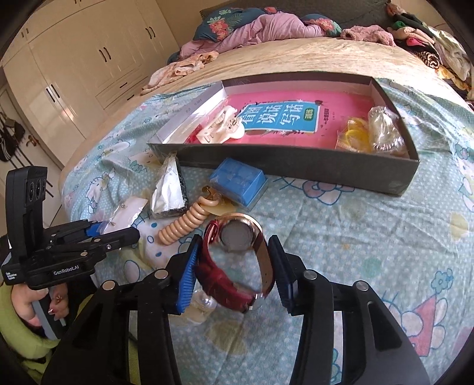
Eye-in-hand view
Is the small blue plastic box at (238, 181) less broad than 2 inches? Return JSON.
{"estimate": true}
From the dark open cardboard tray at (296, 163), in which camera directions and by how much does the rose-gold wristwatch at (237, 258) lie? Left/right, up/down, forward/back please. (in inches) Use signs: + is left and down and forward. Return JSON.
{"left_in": 1.9, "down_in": 3.0, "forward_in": -0.2}
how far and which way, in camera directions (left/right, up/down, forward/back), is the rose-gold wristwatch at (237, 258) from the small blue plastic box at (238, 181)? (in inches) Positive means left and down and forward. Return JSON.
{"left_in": 0.0, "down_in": 2.4, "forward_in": -0.4}
